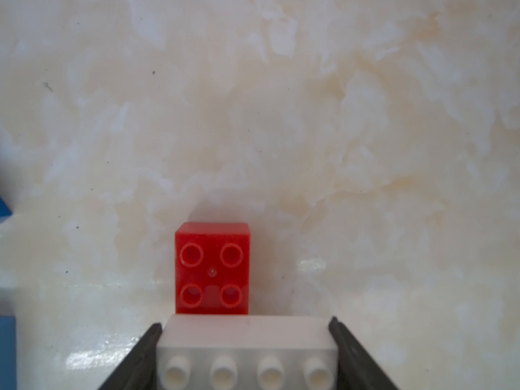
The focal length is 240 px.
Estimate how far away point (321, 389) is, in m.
0.073
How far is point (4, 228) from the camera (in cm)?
11.9
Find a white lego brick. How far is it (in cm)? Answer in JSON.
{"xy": [247, 370], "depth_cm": 7.4}
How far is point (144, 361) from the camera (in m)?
0.074
